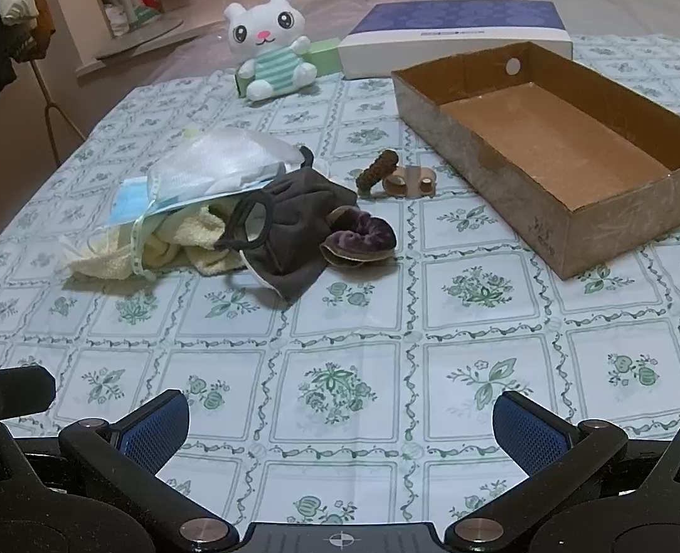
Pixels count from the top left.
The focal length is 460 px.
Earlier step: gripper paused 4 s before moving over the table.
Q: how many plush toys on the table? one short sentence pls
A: There is one plush toy on the table.
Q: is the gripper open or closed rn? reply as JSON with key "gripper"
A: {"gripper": "open"}
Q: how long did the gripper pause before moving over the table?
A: 4 s
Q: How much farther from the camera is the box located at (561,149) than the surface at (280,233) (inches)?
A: approximately 3.6 inches
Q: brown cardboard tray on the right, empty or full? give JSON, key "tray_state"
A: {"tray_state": "empty"}
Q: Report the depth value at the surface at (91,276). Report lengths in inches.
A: approximately 16.5 inches
